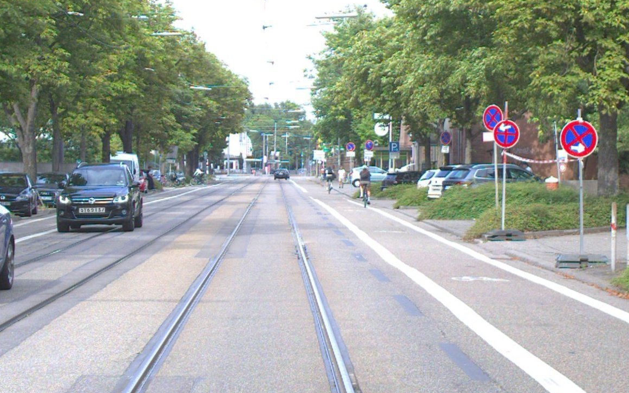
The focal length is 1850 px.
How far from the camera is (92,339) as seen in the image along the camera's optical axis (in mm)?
16232

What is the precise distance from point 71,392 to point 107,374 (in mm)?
1112

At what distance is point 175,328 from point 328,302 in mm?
3787

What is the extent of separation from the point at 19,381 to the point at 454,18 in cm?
5760

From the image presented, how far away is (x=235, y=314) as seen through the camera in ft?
62.4

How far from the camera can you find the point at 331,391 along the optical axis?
12.7 meters

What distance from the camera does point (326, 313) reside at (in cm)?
1947

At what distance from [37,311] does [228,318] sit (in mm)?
2176

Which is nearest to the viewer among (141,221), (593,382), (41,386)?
(41,386)

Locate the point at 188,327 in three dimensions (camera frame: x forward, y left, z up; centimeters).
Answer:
(1782, 122, -125)

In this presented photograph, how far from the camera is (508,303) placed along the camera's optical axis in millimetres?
21201

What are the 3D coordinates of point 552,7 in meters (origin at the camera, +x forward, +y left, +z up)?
(41.08, -5.26, 4.14)

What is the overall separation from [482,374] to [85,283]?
1122cm

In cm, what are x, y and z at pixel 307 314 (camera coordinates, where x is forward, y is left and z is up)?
(1907, 8, -121)

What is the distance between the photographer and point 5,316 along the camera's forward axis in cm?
1862

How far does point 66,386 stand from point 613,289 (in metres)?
13.6

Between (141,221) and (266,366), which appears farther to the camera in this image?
(141,221)

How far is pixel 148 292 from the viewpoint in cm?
2231

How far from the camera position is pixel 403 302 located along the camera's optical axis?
2105 centimetres

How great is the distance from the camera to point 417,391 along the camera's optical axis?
41.6ft

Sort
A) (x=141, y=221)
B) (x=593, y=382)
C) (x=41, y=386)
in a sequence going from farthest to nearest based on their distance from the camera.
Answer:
(x=141, y=221), (x=593, y=382), (x=41, y=386)

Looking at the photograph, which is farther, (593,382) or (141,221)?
(141,221)
